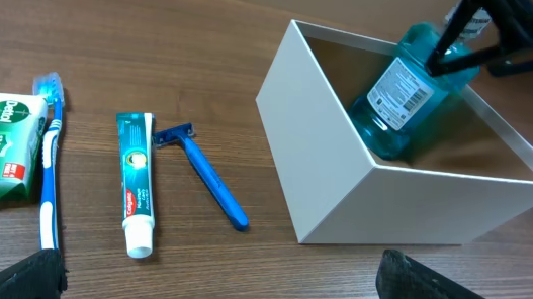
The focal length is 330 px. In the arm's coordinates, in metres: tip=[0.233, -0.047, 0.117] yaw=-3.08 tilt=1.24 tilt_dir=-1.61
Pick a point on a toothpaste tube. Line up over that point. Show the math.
Toothpaste tube: pixel (135, 123)
Where the gripper would land: below the picture
Gap right in the picture ≈ -0.046 m
Gap up in the picture ≈ 0.174 m
Picture right, in the arm's axes = (cos(yaw), sin(yaw)) = (cos(-3.08), sin(-3.08)) = (-0.998, -0.062)
Picture up, in the arm's axes = (-sin(yaw), cos(yaw)) = (0.062, -0.998)
Move = gap right * picture right + gap up * picture up = -0.046 * (-0.998, -0.062) + 0.174 * (0.062, -0.998) = (0.057, -0.171) m
New position = tip + move = (0.233, -0.047) + (0.057, -0.171) = (0.290, -0.218) m
Length of the move = sqrt(0.057^2 + (-0.171)^2) = 0.180 m
Lined up before moving (within 0.02 m)? 0.180 >= 0.02, so no
